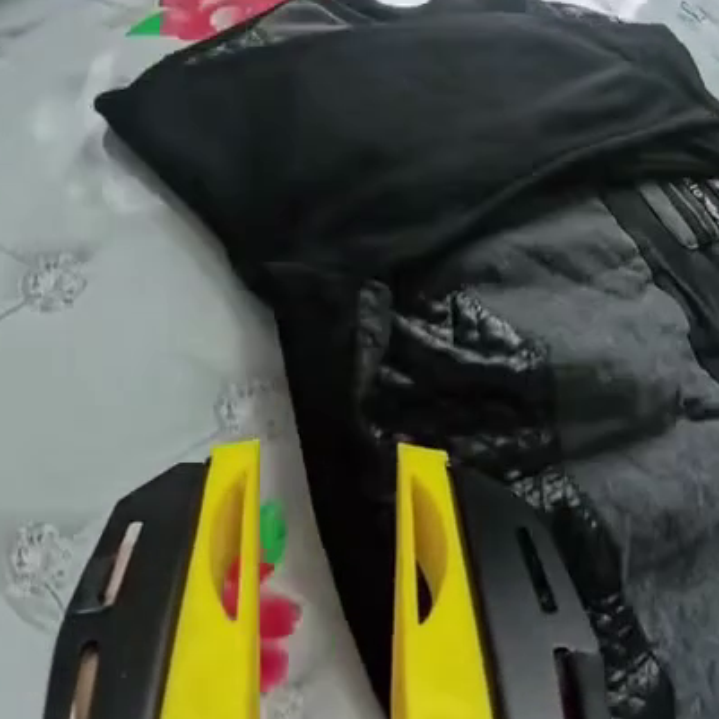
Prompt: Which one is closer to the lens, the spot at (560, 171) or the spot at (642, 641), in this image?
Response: The spot at (642, 641) is the nearer one.

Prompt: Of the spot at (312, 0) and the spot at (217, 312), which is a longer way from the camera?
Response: the spot at (312, 0)

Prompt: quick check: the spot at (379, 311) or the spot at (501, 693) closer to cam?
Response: The spot at (501, 693) is closest.

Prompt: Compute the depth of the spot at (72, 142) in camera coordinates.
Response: Around 23.0 centimeters.

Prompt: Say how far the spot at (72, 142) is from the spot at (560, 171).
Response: Straight line: 25.8 centimeters.

